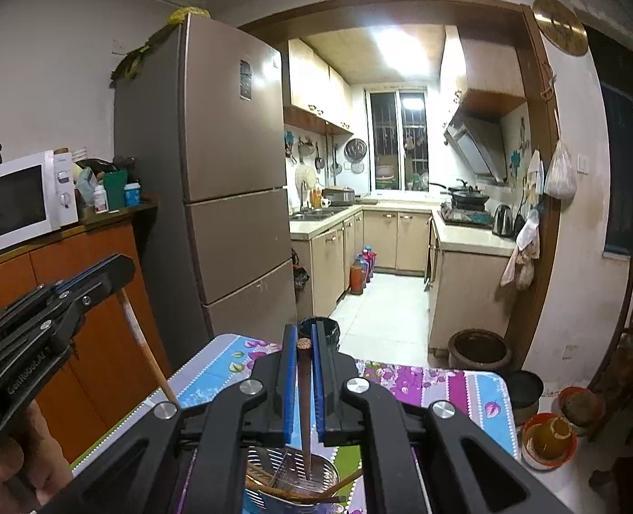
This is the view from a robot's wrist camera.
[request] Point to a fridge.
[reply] (231, 159)
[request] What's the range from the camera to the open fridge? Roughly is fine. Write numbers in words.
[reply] Not in this picture.
